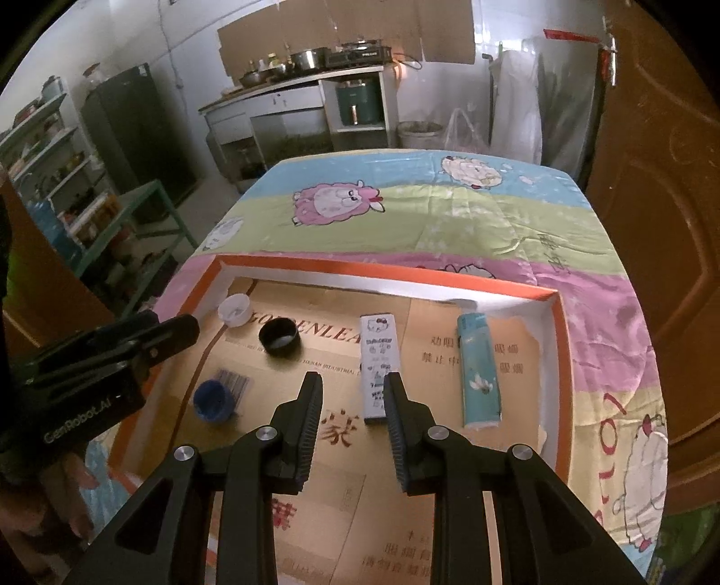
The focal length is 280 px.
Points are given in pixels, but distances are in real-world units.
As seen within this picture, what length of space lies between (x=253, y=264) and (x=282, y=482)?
210 millimetres

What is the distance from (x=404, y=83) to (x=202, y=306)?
1.828m

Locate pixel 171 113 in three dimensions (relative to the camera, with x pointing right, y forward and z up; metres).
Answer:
(-1.694, 1.653, 1.797)

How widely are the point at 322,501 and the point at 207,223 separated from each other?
6.431ft

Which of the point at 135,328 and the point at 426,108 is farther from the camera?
the point at 426,108

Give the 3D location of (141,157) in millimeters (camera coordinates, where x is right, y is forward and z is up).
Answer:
(-1832, 1579, 1288)

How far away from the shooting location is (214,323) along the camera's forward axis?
22.8 centimetres

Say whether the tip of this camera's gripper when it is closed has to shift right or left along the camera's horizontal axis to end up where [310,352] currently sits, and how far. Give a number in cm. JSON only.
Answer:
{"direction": "left", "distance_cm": 3.3}

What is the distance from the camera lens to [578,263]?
0.212 metres

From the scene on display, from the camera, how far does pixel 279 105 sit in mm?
1214

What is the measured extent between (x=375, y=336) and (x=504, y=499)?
0.447ft

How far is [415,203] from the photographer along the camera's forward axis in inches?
11.73

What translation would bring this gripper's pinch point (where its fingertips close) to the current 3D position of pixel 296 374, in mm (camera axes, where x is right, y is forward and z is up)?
(-41, 56, -9)

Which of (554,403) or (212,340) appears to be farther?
(212,340)

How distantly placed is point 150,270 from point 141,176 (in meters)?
1.209

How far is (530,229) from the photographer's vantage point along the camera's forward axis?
25.0cm

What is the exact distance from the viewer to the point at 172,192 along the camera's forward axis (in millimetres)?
2013

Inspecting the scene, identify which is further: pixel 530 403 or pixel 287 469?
pixel 530 403

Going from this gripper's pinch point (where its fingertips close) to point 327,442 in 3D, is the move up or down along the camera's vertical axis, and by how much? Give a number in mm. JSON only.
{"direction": "down", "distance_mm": 45}

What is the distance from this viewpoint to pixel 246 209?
0.365 m

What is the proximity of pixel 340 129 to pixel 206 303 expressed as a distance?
1520 mm

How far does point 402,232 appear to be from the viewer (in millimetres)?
269

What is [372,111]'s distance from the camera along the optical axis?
1.260 m

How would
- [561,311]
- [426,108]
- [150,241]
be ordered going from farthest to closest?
[150,241] > [426,108] > [561,311]

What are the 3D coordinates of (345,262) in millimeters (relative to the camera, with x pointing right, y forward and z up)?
(-7, 206, 34)

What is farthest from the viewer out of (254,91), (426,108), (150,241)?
(150,241)

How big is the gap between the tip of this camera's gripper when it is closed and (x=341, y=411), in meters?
0.046
